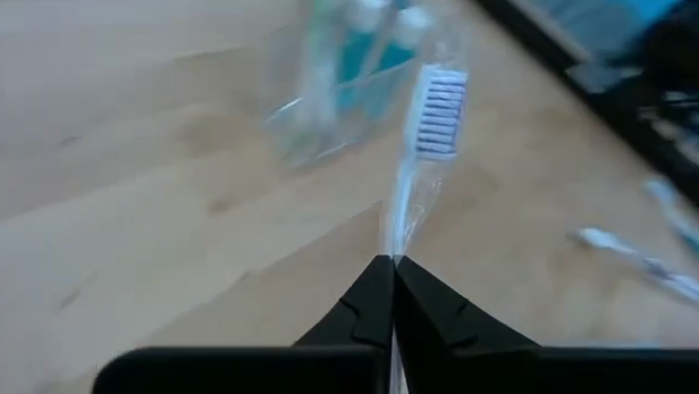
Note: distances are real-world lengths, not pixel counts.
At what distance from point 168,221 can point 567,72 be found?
1.828 feet

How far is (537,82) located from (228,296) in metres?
0.491

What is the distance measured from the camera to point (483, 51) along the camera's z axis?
0.496 m

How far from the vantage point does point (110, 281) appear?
194mm

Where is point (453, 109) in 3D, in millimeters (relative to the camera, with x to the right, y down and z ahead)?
(32, -27, 115)

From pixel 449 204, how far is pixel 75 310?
26.4 centimetres

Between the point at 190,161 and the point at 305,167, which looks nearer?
the point at 190,161

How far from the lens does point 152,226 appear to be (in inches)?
8.56

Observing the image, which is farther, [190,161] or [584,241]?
[584,241]

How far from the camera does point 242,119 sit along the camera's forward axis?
28.5 cm

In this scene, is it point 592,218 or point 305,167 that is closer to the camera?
point 305,167

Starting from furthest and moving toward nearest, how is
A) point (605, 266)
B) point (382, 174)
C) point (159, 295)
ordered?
point (605, 266) → point (382, 174) → point (159, 295)

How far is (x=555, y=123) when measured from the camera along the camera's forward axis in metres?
0.462

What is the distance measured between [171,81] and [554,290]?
35.1 centimetres

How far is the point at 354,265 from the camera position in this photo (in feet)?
0.823

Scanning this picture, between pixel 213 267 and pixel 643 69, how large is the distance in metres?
0.602

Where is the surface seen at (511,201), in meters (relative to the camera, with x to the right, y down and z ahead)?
(0.154, 0.004, 0.346)

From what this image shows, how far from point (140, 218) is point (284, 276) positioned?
0.300 feet

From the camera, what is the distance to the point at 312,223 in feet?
0.845

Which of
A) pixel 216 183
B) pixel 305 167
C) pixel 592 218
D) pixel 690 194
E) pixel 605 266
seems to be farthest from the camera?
pixel 690 194

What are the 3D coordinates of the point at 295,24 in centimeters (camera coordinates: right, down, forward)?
(-5.5, -17.6, 37.8)

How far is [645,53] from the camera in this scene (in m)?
0.500

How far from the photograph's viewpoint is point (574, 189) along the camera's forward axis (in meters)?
0.398
